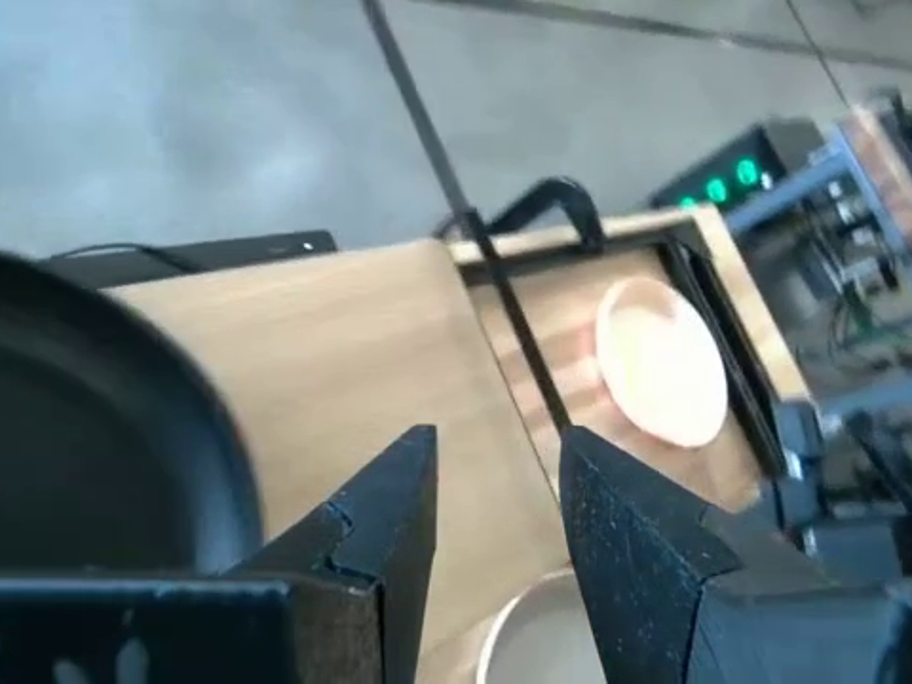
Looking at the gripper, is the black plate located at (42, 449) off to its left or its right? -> Left
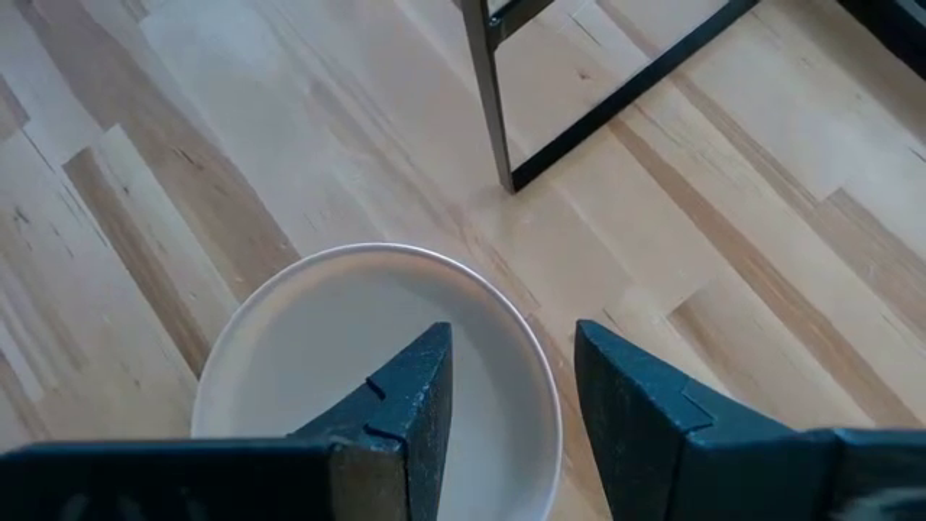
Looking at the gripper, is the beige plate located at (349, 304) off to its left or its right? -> Left
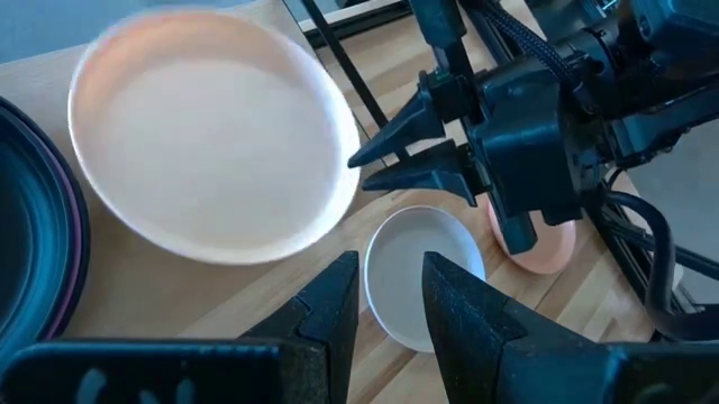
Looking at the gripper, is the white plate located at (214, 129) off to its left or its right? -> Left
